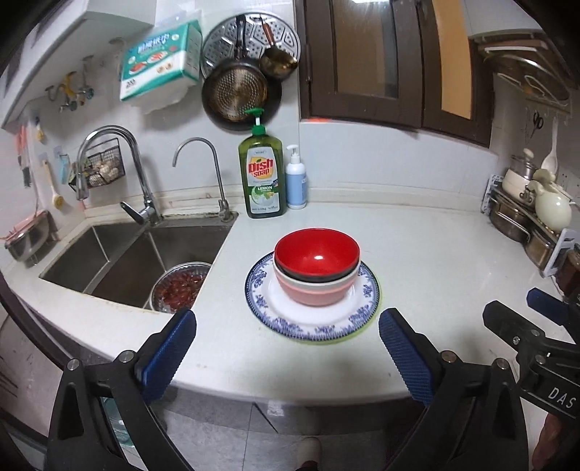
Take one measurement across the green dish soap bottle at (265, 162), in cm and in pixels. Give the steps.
Actual span ≈ 10.8 cm
Edges: (240, 165), (283, 160)
Apparent span = √((283 − 240)² + (165 − 160)²) = 43 px
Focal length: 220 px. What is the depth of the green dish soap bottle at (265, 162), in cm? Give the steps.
Distance from the camera = focal length × actual span / apparent span = 220 × 10.8 / 43 = 55.3 cm
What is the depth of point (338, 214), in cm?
61.3
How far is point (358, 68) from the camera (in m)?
0.490
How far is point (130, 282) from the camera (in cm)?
56.7
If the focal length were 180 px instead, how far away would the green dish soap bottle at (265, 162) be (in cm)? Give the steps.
Distance from the camera = focal length × actual span / apparent span = 180 × 10.8 / 43 = 45.2 cm
